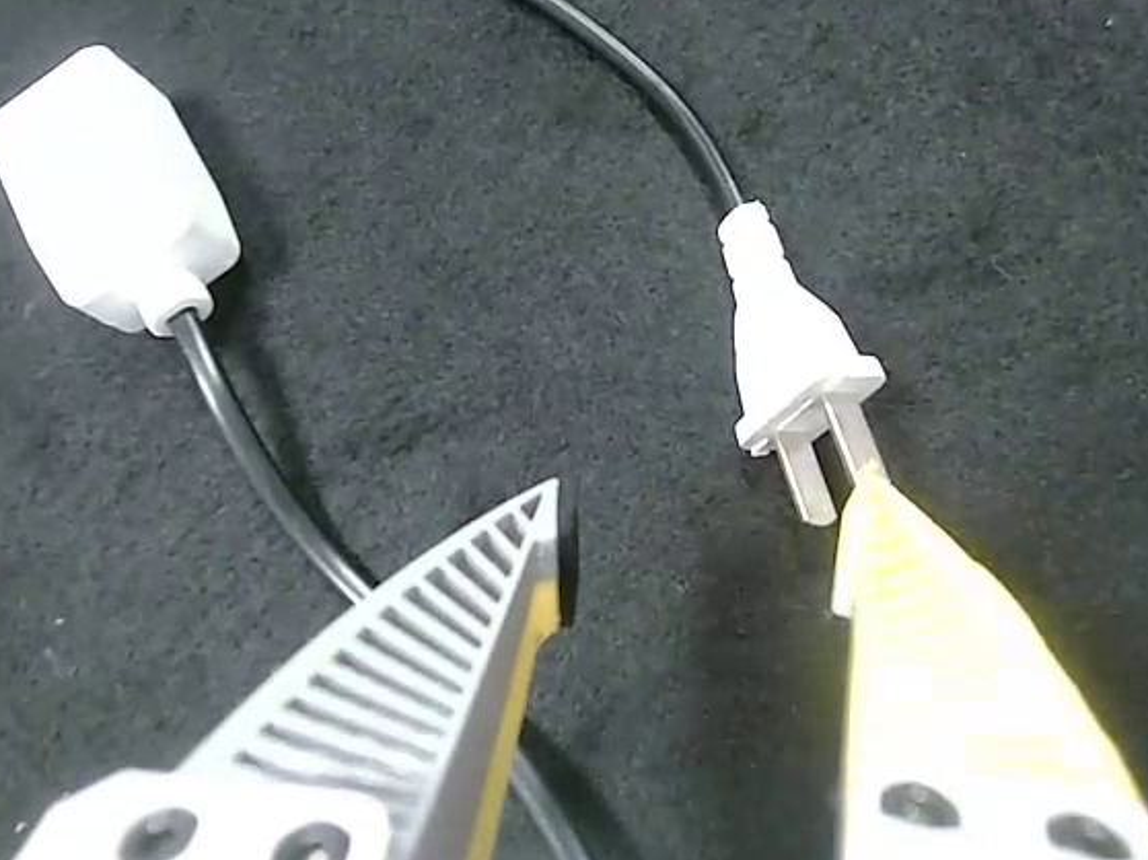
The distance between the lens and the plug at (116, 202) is 17 centimetres.
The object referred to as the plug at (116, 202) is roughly 5 centimetres long.
